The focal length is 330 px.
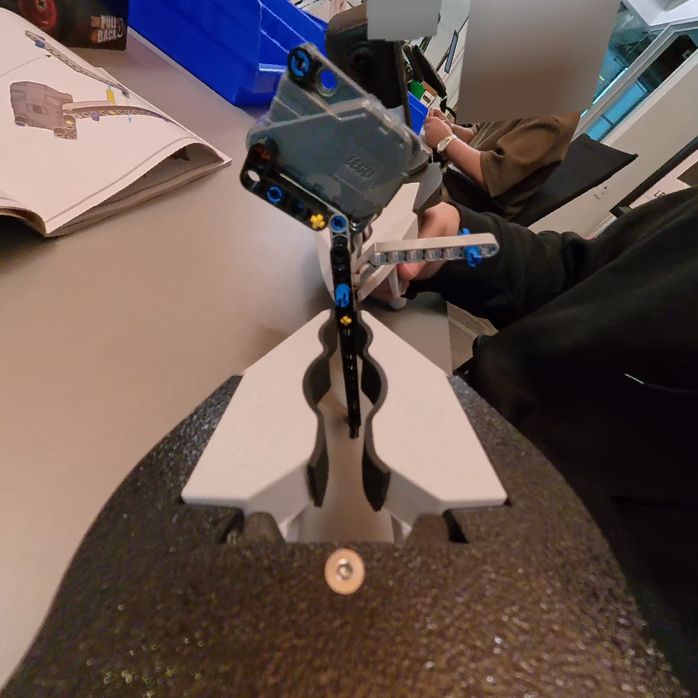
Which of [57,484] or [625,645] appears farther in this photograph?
[57,484]

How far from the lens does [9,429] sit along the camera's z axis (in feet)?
0.380

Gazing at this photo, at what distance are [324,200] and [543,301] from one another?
0.320 metres

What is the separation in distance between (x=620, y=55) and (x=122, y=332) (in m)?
6.318

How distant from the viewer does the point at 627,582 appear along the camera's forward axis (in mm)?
184

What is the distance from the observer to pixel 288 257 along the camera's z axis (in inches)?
10.65

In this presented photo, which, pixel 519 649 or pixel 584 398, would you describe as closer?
pixel 519 649

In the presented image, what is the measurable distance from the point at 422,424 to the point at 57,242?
0.205 metres

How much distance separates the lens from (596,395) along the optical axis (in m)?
0.243

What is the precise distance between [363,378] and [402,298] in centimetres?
22.3

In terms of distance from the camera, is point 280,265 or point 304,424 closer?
point 304,424

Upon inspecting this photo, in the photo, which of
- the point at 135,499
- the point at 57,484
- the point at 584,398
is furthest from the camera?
the point at 584,398

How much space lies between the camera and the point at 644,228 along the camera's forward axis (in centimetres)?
31.1

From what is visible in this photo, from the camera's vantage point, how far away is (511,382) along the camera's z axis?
298mm

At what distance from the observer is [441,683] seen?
0.131 ft

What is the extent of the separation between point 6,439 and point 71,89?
0.216m

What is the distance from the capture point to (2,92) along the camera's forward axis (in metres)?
0.181

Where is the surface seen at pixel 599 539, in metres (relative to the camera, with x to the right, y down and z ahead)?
(0.045, 0.034, 0.058)

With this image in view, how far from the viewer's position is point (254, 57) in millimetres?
358

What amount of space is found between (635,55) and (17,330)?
6.180 m

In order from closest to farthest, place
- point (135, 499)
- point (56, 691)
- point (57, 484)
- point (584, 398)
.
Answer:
point (56, 691) < point (135, 499) < point (57, 484) < point (584, 398)

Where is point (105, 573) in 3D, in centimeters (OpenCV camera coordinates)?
(-4.0, 3.6, 5.3)

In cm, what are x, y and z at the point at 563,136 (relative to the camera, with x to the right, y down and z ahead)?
(61.9, -61.4, 94.0)
